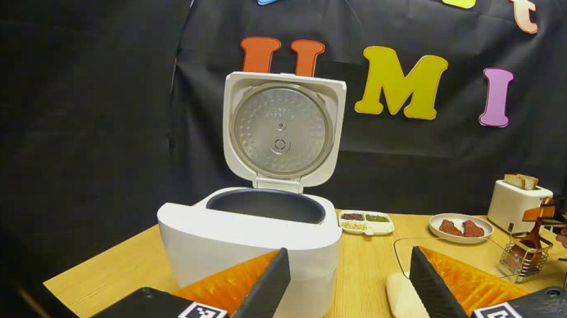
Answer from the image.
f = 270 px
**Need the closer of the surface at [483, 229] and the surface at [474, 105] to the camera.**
the surface at [483, 229]

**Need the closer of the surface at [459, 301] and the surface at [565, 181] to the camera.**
the surface at [459, 301]

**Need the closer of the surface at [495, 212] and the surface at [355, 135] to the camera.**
the surface at [495, 212]

